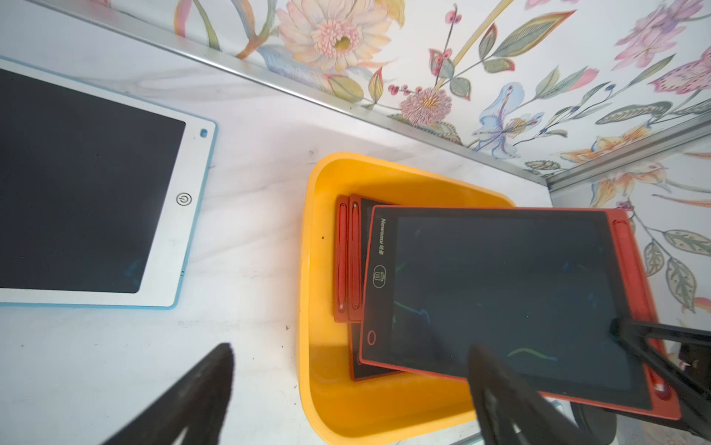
sideways + vertical offset from gripper axis to the shallow yellow-orange plastic storage box @ (391, 408)
Right: 3.7 cm, down: 17.1 cm
In gripper-forward terms, how far away is the blue-edged white tablet @ (104, 158) from the tips?
16.3 cm
Relative to my fingertips, how far to the side is the blue-edged white tablet @ (104, 158)?
Left: 22.6 cm
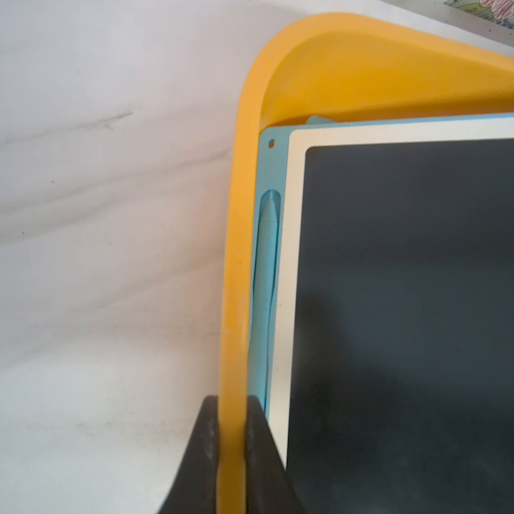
sideways + vertical offset from gripper axis to the shallow yellow-orange plastic storage box @ (344, 67)
Right: 4.7 cm, up: 9.8 cm
In gripper-forward terms, how far away is the shallow yellow-orange plastic storage box @ (344, 67) from the tips?
7.8 cm
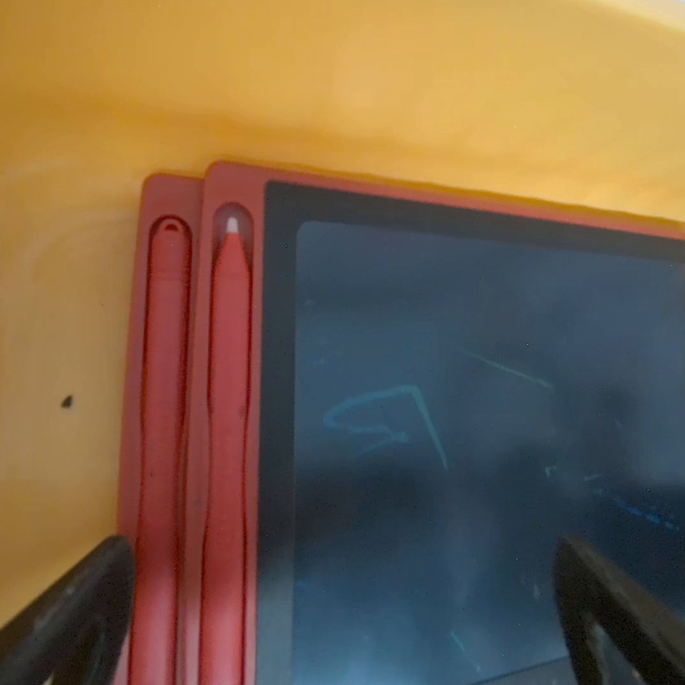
sideways + vertical offset from gripper axis to the red stylus @ (222, 611)
Left: 2.9 cm, down: 1.3 cm
